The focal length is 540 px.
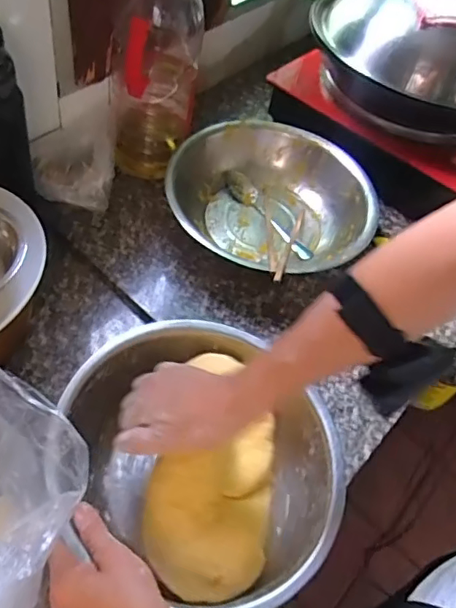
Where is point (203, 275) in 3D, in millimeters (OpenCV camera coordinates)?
(-35, -39, 705)

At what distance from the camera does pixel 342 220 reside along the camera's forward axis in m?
0.766

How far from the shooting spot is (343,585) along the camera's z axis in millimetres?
1214

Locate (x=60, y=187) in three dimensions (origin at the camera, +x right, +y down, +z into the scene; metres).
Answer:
(-0.214, -0.148, 0.654)

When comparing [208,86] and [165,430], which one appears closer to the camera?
[165,430]

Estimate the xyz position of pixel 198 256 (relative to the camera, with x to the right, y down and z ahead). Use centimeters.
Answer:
(-4.3, -6.6, 71.9)

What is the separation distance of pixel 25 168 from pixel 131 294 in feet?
0.655

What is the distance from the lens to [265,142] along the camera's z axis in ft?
2.647

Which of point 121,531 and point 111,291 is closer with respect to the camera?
point 121,531

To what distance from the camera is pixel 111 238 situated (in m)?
0.718

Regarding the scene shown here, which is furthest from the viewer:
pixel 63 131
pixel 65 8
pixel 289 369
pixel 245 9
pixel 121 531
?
pixel 245 9

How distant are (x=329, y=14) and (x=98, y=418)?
0.673m

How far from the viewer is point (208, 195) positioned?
0.794 meters

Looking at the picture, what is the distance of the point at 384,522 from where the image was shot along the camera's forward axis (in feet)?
4.363

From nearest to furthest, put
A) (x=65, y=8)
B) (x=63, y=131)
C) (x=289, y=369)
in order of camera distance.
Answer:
1. (x=289, y=369)
2. (x=65, y=8)
3. (x=63, y=131)

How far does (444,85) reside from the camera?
712 millimetres

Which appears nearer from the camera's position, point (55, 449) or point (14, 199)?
point (55, 449)

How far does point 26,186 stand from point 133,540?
0.392 meters

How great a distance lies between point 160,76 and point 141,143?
0.105m

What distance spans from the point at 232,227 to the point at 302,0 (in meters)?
0.512

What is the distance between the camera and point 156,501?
0.462m

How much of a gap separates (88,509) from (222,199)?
47.7 cm

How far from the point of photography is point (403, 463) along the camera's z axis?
145.0 cm
